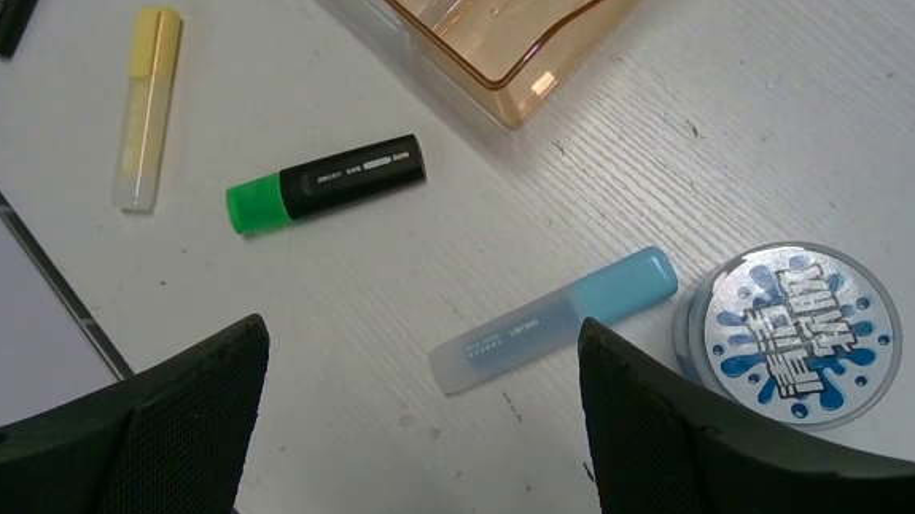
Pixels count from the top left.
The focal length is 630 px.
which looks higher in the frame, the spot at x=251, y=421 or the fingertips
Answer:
In the frame, the fingertips appear higher than the spot at x=251, y=421.
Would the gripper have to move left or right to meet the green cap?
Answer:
Horizontally, the green cap is offset from the gripper to the left.
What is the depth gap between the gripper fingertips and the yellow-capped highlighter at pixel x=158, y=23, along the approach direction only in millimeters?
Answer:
Looking down the gripper's axis, the fingertips are behind the yellow-capped highlighter by 244mm.
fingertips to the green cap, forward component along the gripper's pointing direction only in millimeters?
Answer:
The green cap lies ahead of the gripper tips, along the gripper axis, by 141mm.
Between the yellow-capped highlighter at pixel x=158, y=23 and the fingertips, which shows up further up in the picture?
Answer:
The yellow-capped highlighter at pixel x=158, y=23 is further up in the picture.
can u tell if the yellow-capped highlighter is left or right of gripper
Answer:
Relative to the end effector, the yellow-capped highlighter falls on the left.
